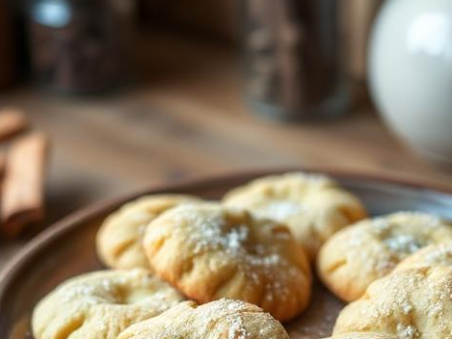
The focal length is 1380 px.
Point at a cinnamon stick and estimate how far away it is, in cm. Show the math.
Position in the image: (23, 184)
Edges: (13, 237), (34, 133)
Size in pixels = sqrt((34 - 13)^2 + (237 - 133)^2) = 106 px
Physical size: about 4.8 cm
Distance = focal length * physical size / size in pixels = 1380 * 4.8 / 106 = 62.5 cm
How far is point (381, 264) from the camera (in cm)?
49.4
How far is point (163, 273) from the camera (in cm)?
48.3
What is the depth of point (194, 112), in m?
0.74
